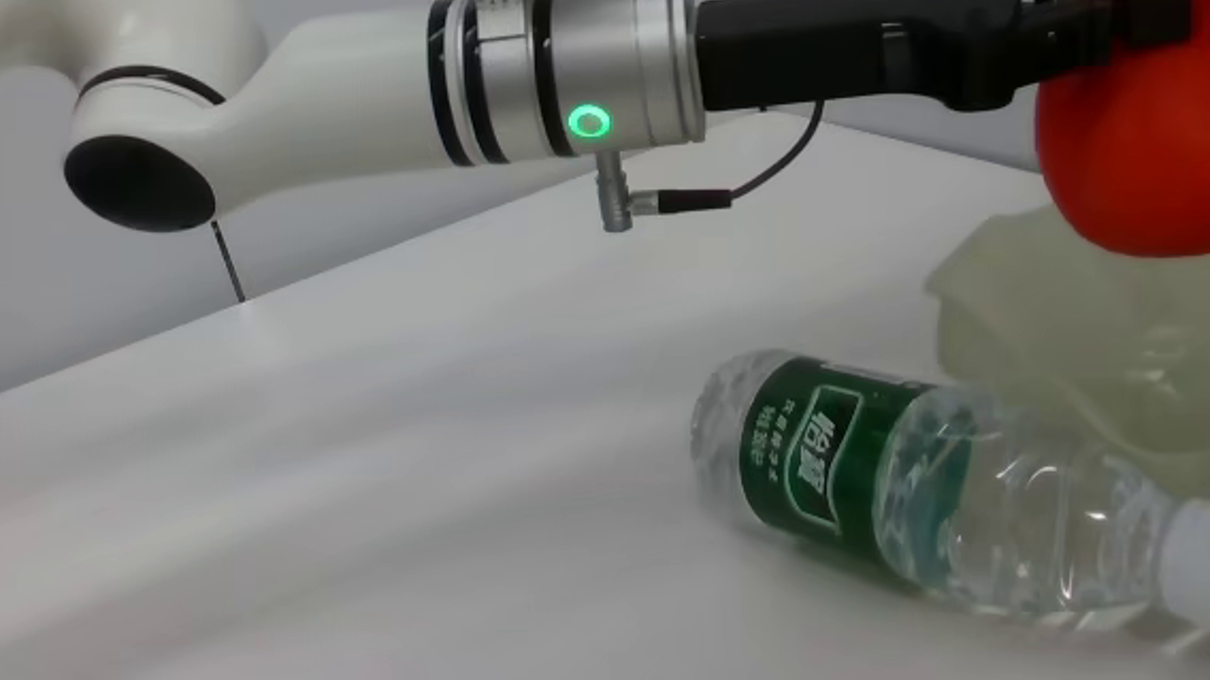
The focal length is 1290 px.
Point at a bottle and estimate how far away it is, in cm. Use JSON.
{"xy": [1008, 514], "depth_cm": 36.5}
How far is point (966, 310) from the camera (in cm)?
46.8
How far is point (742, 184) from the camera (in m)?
0.81
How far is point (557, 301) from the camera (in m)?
0.72
